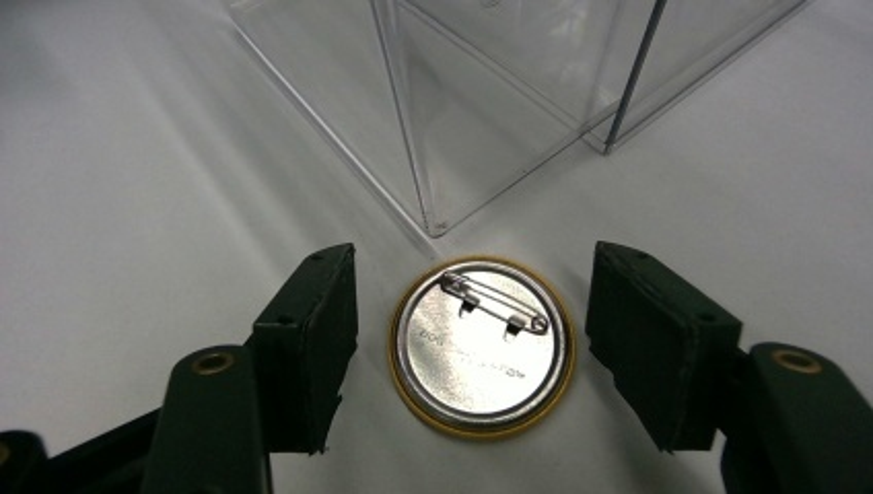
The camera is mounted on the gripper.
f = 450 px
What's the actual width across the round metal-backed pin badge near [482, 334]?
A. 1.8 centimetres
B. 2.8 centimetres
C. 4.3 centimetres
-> C.
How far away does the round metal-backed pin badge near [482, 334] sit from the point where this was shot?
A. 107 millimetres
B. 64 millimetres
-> A.
